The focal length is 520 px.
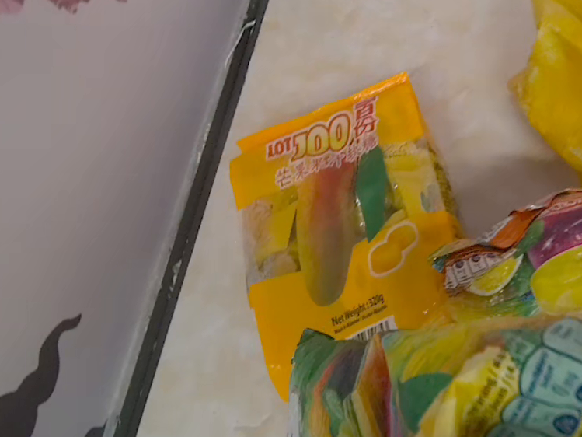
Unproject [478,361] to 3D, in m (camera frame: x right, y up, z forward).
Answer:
(0.032, -0.023, 0.083)

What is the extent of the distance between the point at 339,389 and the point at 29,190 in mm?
346

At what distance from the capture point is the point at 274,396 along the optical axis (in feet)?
1.17

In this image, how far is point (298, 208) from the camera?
0.33 m

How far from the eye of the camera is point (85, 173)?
44.5 cm

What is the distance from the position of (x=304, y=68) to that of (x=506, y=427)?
16.11 inches

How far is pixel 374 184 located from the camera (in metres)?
0.31

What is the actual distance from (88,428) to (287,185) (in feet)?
0.83

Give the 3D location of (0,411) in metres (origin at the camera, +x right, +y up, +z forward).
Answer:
(-0.177, -0.117, 0.399)

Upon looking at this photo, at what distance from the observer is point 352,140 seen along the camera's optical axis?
1.081ft

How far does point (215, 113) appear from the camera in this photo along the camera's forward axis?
545 mm

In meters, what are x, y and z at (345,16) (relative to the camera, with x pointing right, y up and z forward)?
(0.051, 0.167, 0.463)

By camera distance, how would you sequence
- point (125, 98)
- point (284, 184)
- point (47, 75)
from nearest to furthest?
point (284, 184) < point (47, 75) < point (125, 98)

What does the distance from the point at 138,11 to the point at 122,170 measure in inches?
4.89

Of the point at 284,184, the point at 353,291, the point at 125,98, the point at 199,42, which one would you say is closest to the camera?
the point at 353,291

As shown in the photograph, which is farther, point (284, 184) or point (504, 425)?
point (284, 184)

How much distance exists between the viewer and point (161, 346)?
419 mm

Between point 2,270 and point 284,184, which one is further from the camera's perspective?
point 2,270

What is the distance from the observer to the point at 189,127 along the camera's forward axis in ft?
1.75

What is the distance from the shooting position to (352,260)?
0.31m

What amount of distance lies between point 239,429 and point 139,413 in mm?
81

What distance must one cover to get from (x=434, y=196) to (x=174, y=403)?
0.23m
